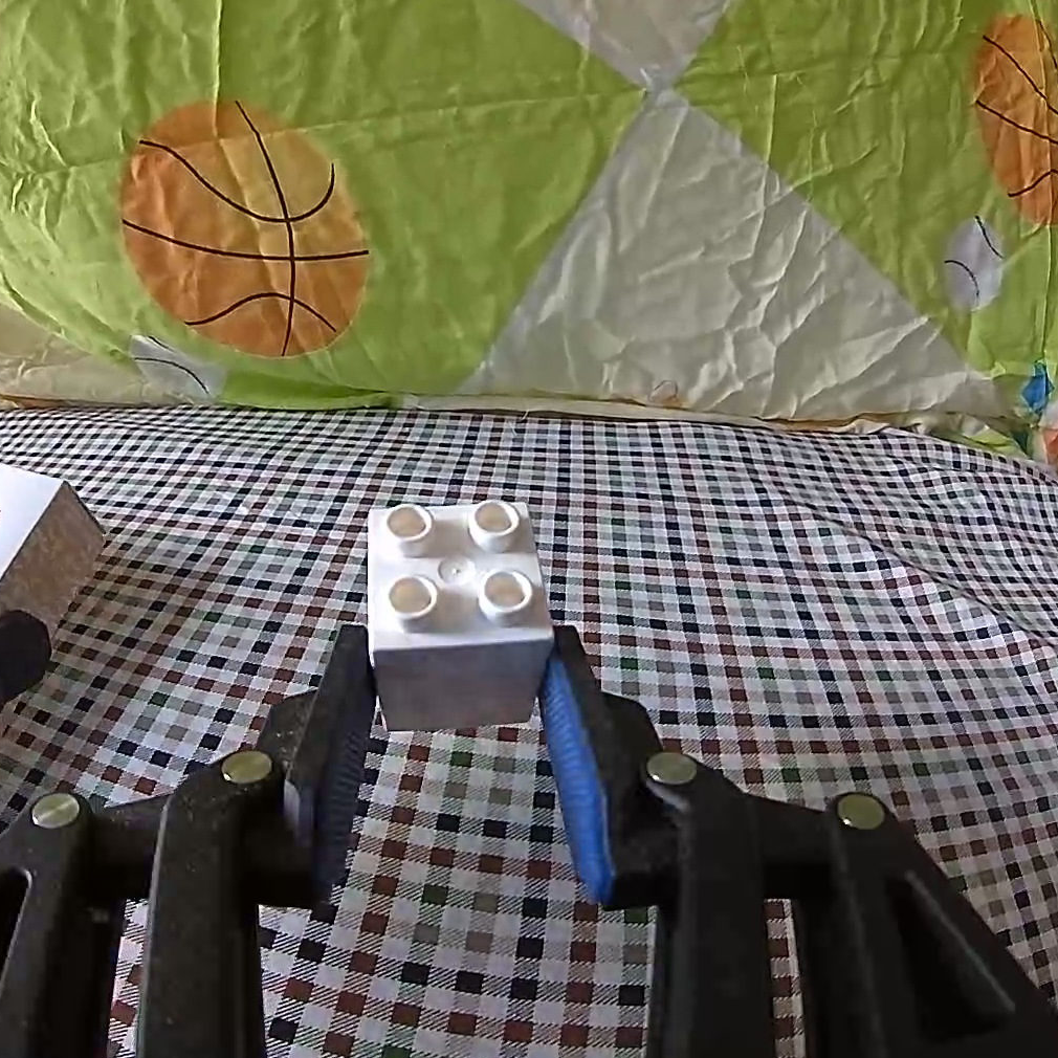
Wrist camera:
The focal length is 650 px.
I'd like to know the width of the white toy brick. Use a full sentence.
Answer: The real-world width of the white toy brick is close to 0.031 m.
